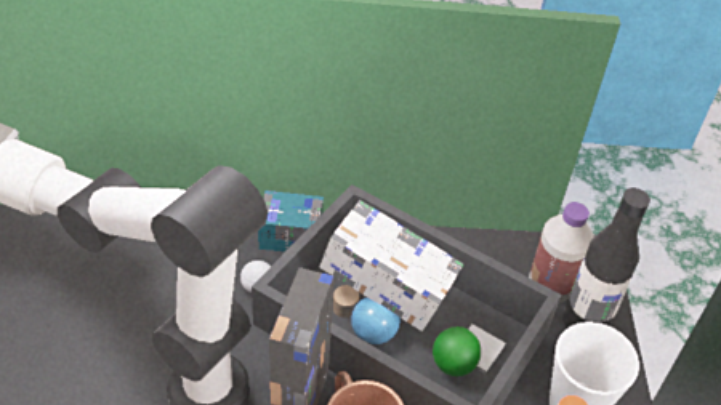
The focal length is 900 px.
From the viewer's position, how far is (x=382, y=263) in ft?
3.282

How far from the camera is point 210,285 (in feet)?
2.673

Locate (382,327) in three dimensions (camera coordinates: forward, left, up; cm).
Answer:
(104.2, -2.6, -14.4)

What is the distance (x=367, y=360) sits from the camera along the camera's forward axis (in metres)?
0.993

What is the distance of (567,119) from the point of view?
141.7 centimetres

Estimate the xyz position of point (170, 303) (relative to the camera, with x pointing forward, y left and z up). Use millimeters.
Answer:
(1109, 225, -121)

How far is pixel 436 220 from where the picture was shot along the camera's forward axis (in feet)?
5.265

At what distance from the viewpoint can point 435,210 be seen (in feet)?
5.203

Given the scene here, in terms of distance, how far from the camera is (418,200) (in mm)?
1568

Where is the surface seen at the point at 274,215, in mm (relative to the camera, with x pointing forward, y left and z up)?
(1142, 105, -16)

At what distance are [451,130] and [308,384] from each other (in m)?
0.631

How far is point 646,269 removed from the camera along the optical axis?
2.207 meters

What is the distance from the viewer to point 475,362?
3.352 ft
